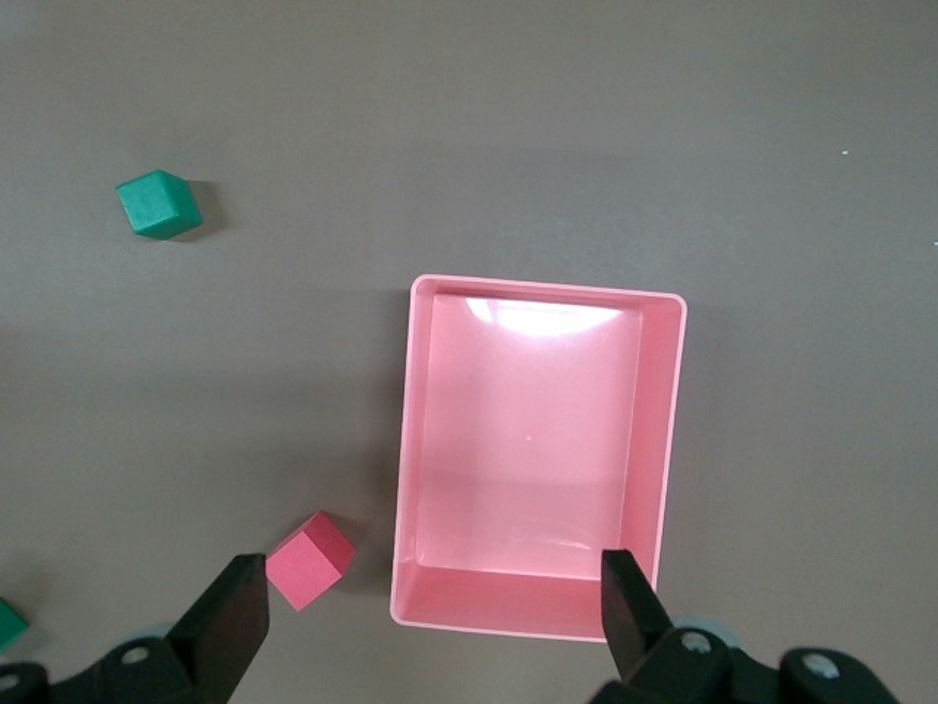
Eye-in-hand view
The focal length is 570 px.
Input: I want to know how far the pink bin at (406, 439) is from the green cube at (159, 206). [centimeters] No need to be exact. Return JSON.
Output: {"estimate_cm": 33}
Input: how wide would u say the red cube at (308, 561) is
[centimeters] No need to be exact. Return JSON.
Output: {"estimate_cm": 8}
